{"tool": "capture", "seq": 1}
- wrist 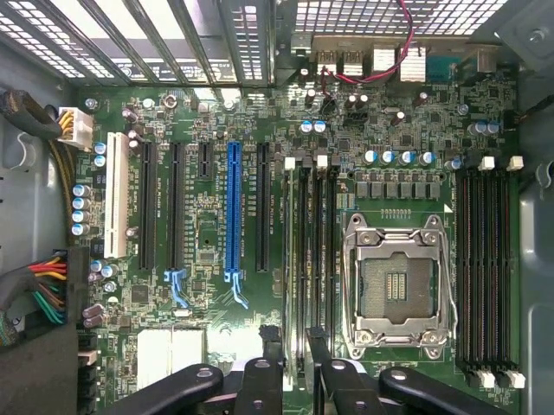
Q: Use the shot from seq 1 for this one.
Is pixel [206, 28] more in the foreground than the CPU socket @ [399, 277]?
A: Yes.
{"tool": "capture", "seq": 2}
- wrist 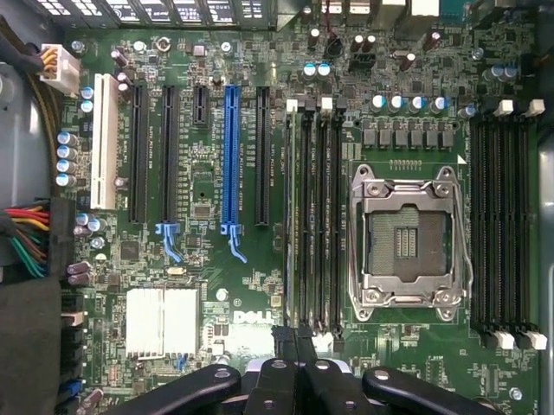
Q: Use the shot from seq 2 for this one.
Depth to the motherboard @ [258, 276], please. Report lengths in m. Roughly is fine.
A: ~0.22 m.
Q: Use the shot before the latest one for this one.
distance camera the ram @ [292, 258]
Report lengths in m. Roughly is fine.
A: ~0.24 m.
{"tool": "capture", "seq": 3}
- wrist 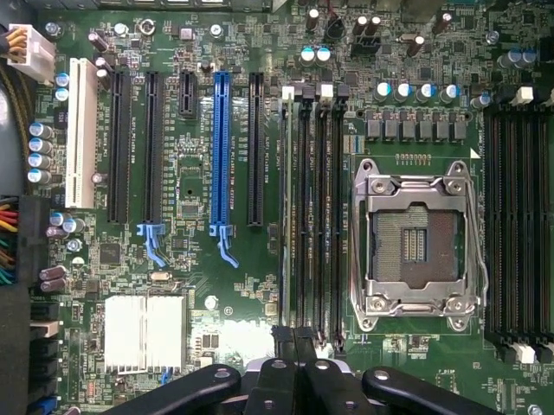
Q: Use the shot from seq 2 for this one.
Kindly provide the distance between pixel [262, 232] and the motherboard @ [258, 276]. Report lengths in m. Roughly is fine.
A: ~0.03 m.
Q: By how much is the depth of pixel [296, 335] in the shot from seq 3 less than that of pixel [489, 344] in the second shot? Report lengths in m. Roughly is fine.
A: 0.08 m.
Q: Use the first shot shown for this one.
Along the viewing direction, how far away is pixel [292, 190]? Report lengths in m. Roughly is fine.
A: ~0.23 m.
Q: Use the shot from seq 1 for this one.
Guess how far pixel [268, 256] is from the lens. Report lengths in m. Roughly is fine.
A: ~0.24 m.
